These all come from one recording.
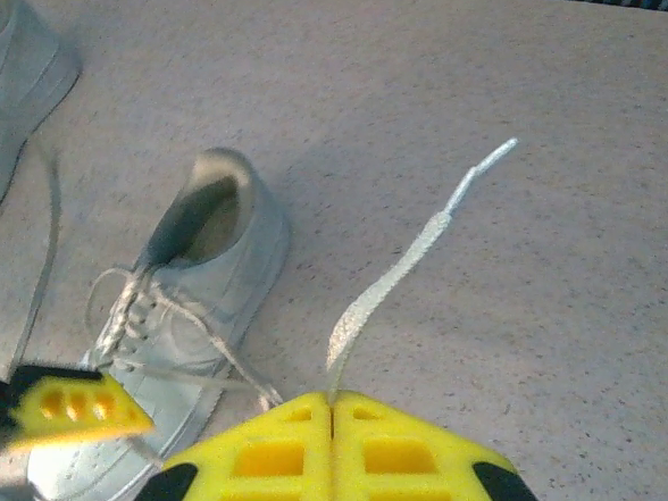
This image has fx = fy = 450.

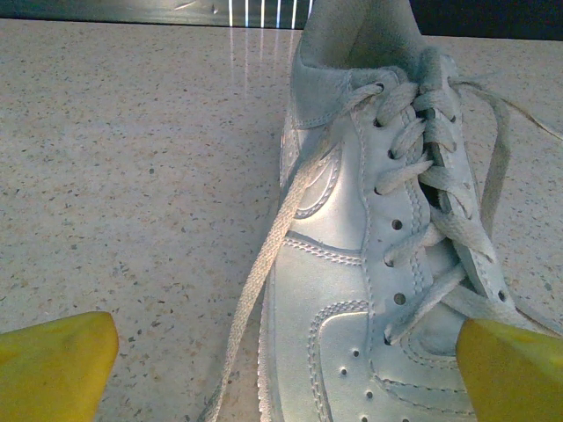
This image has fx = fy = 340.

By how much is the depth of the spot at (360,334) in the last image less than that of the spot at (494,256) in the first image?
278 mm.

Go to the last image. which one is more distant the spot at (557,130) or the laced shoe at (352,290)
The spot at (557,130).

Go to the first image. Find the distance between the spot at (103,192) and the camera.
Approximately 443 mm.

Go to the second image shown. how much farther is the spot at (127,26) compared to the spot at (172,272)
Approximately 193 mm.

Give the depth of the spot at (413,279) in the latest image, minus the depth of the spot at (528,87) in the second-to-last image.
-345 mm.

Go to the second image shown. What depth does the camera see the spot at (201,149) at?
Approximately 253 mm.

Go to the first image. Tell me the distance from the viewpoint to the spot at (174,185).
Approximately 440 mm.

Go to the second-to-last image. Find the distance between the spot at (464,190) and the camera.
Approximately 413 mm.

